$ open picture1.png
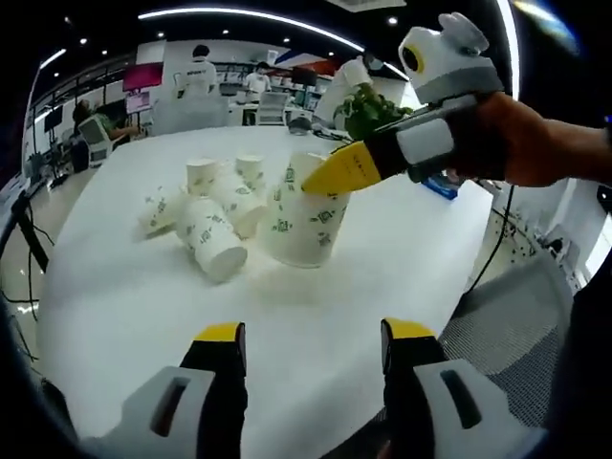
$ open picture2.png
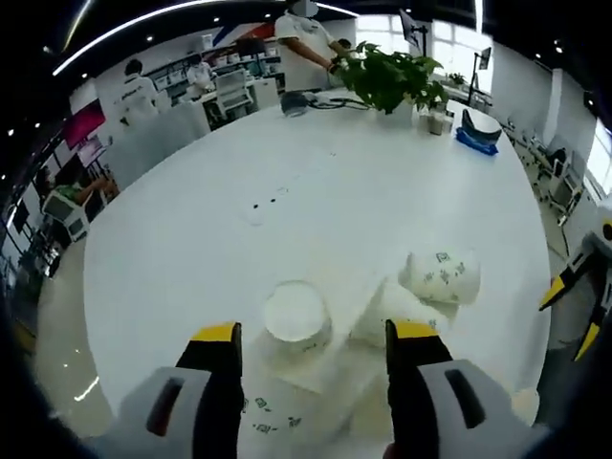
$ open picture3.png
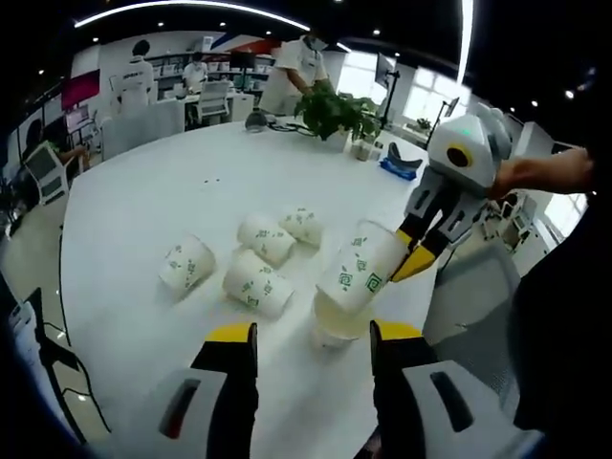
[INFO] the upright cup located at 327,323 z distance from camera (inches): 7
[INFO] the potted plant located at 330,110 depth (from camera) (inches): 27
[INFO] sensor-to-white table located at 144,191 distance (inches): 16
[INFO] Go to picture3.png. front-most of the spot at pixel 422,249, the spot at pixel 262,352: spot at pixel 422,249
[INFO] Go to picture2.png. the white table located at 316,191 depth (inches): 15
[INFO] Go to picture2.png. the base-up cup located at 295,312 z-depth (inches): 6
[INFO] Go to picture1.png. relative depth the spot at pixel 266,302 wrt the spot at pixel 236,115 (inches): -84
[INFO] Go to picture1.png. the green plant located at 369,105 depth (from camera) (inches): 26
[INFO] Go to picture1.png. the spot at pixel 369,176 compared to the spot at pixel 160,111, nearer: spot at pixel 369,176
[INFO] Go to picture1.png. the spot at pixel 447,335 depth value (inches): 9
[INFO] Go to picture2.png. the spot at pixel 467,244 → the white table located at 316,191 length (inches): 12
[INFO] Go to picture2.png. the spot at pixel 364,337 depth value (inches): 7
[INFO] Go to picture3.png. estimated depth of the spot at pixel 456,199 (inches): 7
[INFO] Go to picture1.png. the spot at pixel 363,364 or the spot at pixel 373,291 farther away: spot at pixel 373,291
